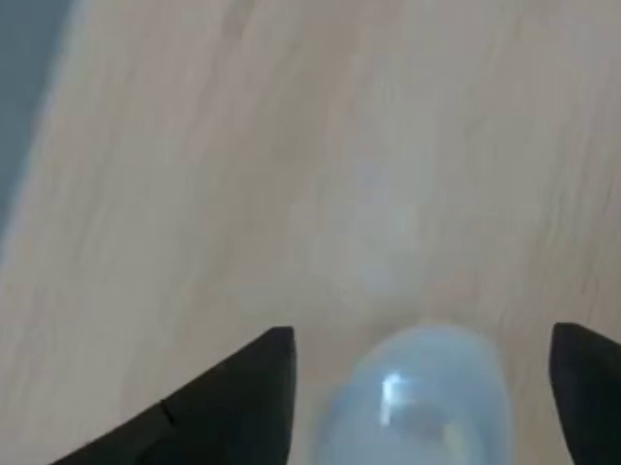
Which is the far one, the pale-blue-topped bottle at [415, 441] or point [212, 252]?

Point [212, 252].

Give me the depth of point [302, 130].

About 15.8 cm.

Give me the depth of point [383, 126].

About 15.2 cm.

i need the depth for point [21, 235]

About 18.2 cm.

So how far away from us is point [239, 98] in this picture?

About 16.4 cm.

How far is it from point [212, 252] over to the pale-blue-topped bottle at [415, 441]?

About 7.1 cm.

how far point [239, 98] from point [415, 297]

About 7.0 cm.

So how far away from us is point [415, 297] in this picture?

About 14.7 cm.

